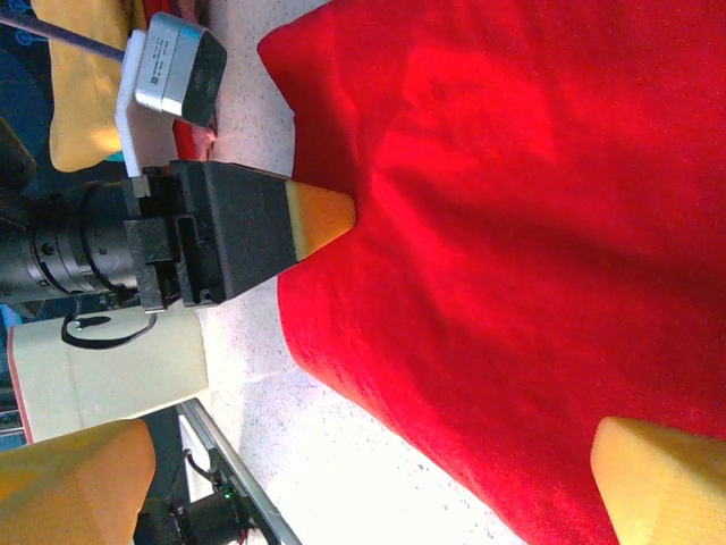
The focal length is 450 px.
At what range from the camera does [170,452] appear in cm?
81.9

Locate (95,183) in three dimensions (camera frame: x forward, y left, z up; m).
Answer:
(0.223, 0.136, 0.048)

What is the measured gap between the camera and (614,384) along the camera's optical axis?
0.14m

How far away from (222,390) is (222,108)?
334 millimetres

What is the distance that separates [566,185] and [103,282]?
0.21 m

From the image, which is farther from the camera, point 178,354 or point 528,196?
point 178,354

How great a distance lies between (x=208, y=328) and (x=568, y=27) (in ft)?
1.70

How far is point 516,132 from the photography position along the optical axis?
15.2 cm

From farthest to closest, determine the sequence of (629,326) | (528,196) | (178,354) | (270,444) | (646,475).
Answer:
1. (178,354)
2. (270,444)
3. (528,196)
4. (629,326)
5. (646,475)

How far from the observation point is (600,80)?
0.420 feet

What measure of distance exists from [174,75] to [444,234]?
14.1 centimetres

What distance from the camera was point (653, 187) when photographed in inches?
4.84

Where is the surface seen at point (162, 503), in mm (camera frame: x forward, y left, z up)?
(511, 234, -263)

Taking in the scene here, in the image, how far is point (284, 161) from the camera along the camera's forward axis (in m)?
0.32

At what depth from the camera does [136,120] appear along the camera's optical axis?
0.665ft

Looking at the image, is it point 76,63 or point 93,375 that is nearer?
point 76,63

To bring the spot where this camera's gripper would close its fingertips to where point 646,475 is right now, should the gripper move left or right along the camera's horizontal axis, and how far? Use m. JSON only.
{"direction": "right", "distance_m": 0.048}

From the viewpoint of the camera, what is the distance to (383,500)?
291 millimetres

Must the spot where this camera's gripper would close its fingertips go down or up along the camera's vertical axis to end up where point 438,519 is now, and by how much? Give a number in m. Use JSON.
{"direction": "down", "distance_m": 0.101}

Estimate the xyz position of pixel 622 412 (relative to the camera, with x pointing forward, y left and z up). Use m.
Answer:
(0.134, -0.078, -0.041)

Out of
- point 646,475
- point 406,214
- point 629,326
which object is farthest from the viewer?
point 406,214

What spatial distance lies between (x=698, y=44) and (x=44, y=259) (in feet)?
0.85

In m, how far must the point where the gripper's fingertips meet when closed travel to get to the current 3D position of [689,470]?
0.06

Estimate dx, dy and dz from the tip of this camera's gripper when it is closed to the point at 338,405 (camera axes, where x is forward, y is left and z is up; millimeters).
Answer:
(225, 20, -57)

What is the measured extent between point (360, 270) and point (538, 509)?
0.403ft

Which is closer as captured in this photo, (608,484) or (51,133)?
(608,484)

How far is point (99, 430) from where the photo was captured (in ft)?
0.28
